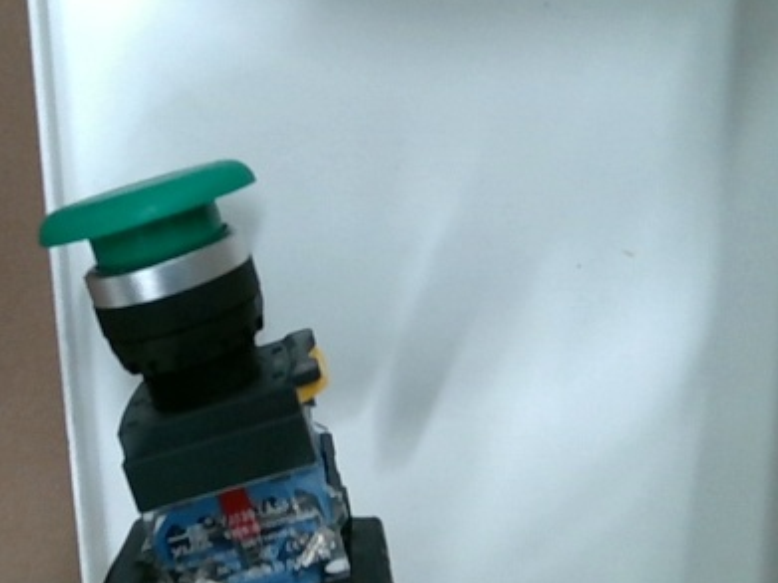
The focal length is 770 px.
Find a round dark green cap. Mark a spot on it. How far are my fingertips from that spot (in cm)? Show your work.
Where the fingertips would meet: at (256, 558), depth ≈ 16.4 cm
Round dark green cap: at (146, 223), depth ≈ 13.2 cm
Ahead = object depth - fingertip depth = 13.2 - 16.4 = -3.2 cm
Right of the fingertips ≈ -1.7 cm
Down from the fingertips ≈ -6.9 cm
Distance = √(ahead² + right² + down²) = √((-3.2)² + (-1.7)² + (-6.9)²) = 7.8 cm
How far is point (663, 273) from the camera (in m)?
0.250
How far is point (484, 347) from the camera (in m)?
0.253
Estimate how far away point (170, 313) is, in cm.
13.4
